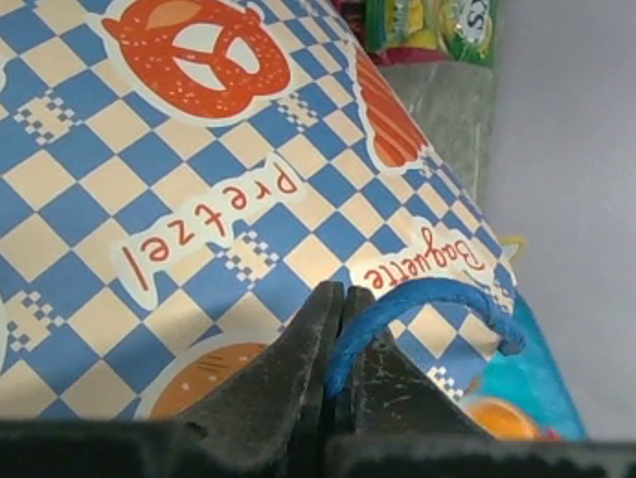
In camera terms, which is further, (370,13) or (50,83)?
(370,13)

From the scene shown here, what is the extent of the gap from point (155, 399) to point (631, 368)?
81.0 centimetres

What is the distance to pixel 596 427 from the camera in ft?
2.90

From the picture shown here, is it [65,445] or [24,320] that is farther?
[24,320]

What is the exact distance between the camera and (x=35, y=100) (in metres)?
0.18

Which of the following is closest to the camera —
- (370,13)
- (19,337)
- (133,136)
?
(19,337)

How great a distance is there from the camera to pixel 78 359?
162 mm

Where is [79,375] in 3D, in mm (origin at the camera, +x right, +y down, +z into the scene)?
(-51, 30, 162)

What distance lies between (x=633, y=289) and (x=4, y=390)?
813 mm

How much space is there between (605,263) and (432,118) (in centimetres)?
29.3

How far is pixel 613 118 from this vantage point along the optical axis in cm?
83.1

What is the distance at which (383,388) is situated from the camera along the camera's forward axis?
9.2 centimetres

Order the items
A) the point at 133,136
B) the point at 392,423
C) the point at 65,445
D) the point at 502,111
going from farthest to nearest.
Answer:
the point at 502,111, the point at 133,136, the point at 392,423, the point at 65,445

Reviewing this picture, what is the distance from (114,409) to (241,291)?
3.9cm

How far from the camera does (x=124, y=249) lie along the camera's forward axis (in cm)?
17.3

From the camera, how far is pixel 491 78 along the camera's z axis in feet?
2.83

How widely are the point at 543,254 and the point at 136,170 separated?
0.80 meters

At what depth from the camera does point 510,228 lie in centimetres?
93.4

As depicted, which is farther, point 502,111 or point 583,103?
point 502,111

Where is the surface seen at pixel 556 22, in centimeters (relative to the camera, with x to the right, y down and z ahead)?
(29.6, -26.9, 86.4)

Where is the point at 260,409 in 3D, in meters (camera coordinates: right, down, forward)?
(-0.007, 0.020, 0.087)

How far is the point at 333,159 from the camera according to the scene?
210 mm

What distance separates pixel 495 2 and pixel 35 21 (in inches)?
21.07
